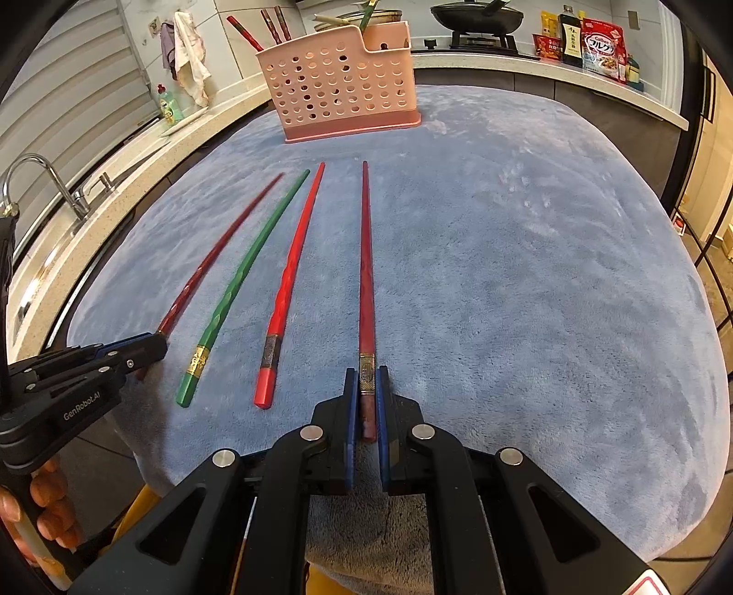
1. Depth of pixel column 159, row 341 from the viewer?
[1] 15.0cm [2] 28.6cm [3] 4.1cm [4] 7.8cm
1
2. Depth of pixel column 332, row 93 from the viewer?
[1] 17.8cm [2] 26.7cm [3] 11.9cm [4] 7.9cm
2
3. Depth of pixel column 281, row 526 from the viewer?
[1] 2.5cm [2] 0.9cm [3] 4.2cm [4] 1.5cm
3
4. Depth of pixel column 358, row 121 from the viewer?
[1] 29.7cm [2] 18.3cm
1
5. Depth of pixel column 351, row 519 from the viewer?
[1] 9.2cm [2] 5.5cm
1
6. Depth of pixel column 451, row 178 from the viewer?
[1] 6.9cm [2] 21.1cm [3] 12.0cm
2
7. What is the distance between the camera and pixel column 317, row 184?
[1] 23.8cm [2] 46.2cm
1
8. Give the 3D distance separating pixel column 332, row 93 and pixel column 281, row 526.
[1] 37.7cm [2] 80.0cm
1
